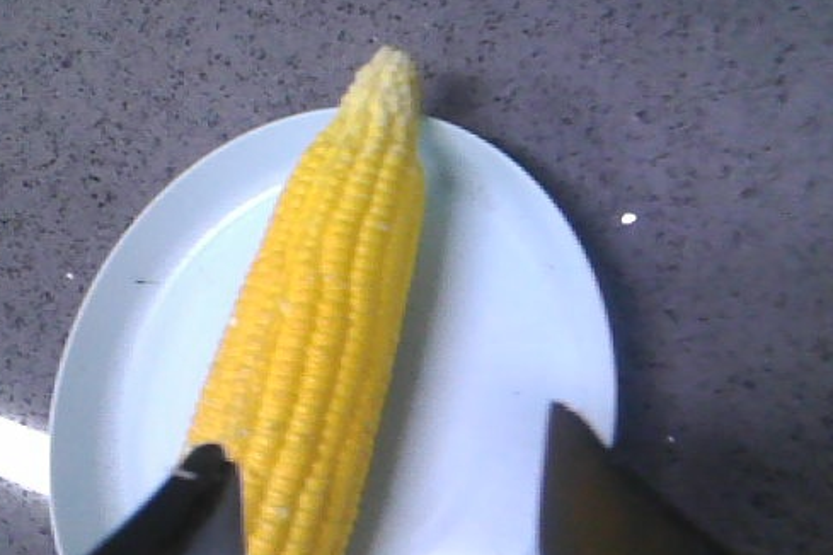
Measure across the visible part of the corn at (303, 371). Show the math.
Physical size ≈ 4.7 cm
Opposite edges: (218, 350), (385, 391)
Apparent size = √((385 − 218)² + (391 − 350)²) = 172 px
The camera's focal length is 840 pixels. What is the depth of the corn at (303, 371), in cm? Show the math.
Distance = focal length × physical size / apparent size = 840 × 4.7 / 172 = 23.0 cm
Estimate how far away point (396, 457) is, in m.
0.239
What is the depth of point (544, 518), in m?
0.113
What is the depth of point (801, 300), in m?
0.215
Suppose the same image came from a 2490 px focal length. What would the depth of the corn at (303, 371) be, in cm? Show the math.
Distance = focal length × physical size / apparent size = 2490 × 4.7 / 172 = 68.0 cm
